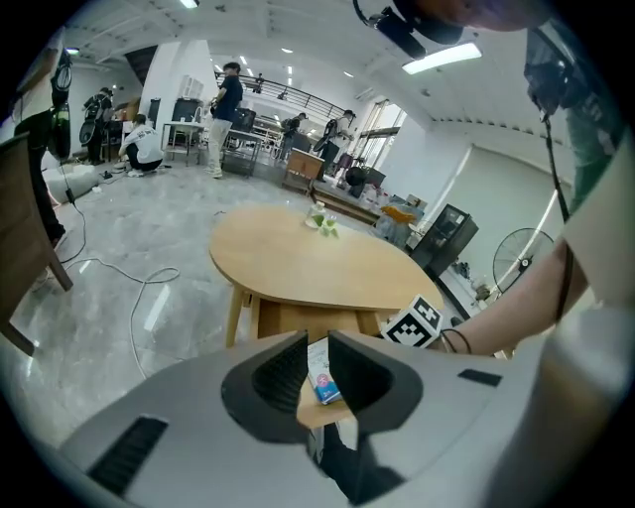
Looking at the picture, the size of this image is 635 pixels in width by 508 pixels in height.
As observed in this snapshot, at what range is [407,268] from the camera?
0.685 metres

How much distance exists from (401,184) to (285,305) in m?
4.200

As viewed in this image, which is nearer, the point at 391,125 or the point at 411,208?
the point at 411,208

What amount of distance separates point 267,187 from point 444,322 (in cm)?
338.9

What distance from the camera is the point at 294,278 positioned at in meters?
0.335

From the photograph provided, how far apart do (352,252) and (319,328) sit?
11.98 inches

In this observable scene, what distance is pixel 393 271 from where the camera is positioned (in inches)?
23.04

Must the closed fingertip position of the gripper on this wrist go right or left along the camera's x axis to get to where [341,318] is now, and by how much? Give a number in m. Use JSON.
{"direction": "right", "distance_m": 0.068}

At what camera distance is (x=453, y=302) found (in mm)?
1816

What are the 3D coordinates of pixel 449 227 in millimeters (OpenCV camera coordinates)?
(1719, -360, 1545)

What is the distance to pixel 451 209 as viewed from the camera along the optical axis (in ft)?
4.972

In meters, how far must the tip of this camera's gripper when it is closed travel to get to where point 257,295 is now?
0.204

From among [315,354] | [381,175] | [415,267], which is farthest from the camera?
[381,175]

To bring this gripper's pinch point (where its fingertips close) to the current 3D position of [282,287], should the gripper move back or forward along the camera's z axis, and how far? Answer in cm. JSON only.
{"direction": "forward", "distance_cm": 19.1}

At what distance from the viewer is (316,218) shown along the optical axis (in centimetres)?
56.7

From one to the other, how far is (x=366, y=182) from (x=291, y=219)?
3.688 m

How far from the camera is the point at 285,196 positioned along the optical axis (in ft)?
7.803

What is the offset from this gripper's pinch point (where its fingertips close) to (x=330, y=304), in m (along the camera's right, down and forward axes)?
(0.023, 0.053, 0.206)

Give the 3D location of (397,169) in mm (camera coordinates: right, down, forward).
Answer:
(2201, -2366, 3478)

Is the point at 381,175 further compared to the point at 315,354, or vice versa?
the point at 381,175

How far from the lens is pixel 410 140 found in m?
3.040

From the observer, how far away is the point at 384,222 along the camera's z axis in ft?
9.876

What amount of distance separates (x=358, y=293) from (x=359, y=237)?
396 mm

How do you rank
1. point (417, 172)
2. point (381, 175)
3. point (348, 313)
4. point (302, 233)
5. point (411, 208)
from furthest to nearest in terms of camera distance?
point (381, 175) > point (417, 172) > point (411, 208) > point (302, 233) > point (348, 313)

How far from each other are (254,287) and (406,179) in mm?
4253

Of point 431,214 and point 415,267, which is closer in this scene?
point 415,267

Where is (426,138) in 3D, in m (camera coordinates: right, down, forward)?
(2.643, -2.840, 2.583)
